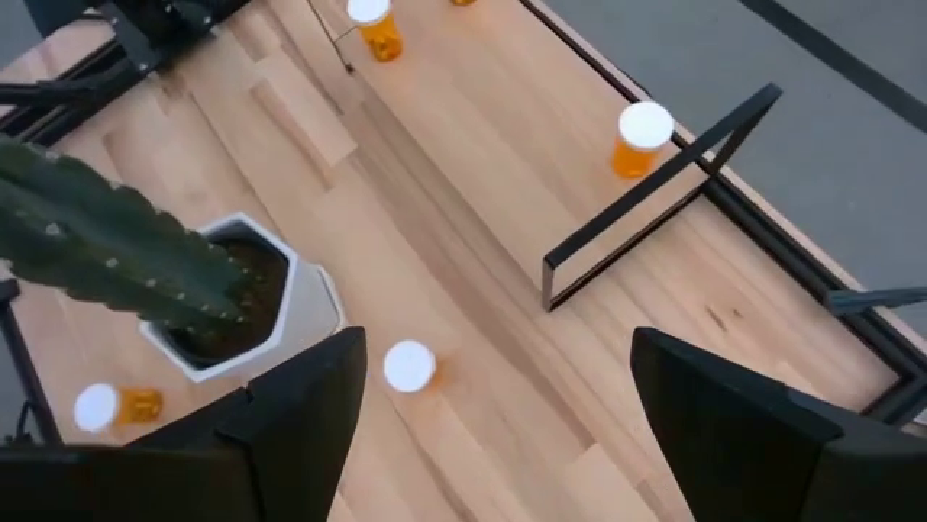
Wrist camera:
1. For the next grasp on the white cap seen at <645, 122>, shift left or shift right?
right
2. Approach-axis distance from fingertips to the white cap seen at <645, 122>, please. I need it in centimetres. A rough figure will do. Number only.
32
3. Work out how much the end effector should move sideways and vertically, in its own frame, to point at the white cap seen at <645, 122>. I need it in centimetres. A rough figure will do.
15 right, 3 up
